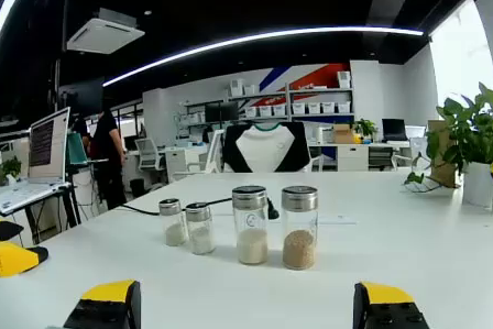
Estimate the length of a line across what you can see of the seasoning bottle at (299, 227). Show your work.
Real span ≈ 5.0 cm
Edge pixels: (284, 227), (317, 227)
Apparent span = 317 - 284 = 33 px
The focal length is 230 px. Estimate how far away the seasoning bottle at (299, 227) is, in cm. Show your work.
Distance from the camera = focal length × real span / apparent span = 230 × 5.0 / 33 = 34.8 cm
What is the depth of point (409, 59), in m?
3.49
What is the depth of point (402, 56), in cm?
365.8
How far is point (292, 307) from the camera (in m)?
0.26
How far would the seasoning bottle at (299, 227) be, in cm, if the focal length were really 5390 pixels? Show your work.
Distance from the camera = focal length × real span / apparent span = 5390 × 5.0 / 33 = 816.7 cm
